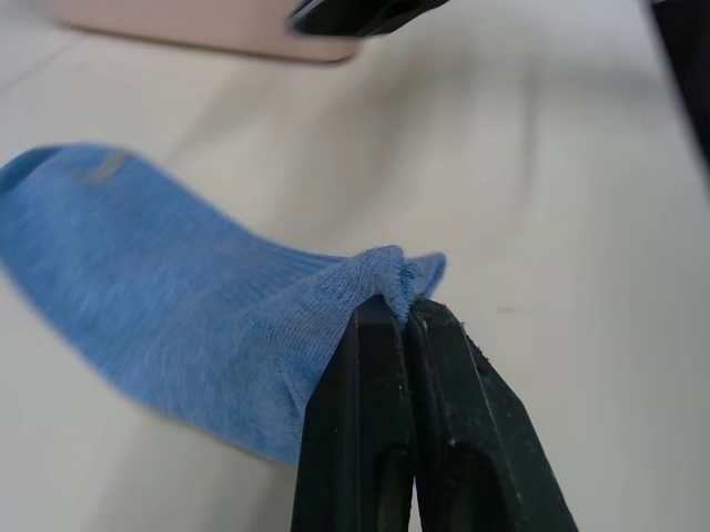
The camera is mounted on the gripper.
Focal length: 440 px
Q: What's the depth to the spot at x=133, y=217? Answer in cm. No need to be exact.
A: 18
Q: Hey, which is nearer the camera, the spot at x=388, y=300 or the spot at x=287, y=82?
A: spot at x=388, y=300
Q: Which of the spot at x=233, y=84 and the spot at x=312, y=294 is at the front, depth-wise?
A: spot at x=312, y=294
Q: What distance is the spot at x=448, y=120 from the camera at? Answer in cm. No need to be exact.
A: 27
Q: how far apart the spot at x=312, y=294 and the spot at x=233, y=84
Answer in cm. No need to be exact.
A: 23
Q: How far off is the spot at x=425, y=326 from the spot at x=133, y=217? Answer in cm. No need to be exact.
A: 15
